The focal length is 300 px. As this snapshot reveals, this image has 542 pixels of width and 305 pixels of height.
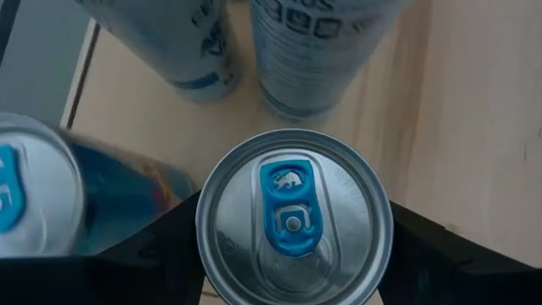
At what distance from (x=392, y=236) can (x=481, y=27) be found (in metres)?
0.285

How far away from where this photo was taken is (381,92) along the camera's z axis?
0.880 feet

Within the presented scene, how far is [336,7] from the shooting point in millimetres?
81

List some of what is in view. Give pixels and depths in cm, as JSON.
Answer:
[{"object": "tall blue canned beverage", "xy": [293, 221], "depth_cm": 7.8}]

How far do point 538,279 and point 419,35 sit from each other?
0.913 feet

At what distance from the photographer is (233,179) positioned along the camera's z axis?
8.3 cm

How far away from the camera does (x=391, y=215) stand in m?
0.080

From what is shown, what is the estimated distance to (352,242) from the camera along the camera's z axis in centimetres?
7.8

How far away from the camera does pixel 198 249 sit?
7.8 centimetres

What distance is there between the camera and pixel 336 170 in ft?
0.270

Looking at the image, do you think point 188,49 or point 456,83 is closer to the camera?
point 188,49

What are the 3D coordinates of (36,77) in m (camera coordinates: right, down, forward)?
(-0.953, -0.304, 1.203)

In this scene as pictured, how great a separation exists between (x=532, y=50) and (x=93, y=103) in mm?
372

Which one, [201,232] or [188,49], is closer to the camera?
[201,232]

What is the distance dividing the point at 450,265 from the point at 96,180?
95 millimetres

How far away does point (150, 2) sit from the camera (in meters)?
0.104

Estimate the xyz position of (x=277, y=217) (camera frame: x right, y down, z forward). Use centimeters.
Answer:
(0.2, 1.7, 7.9)

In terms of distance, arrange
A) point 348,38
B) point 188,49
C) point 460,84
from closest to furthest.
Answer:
point 348,38 → point 188,49 → point 460,84
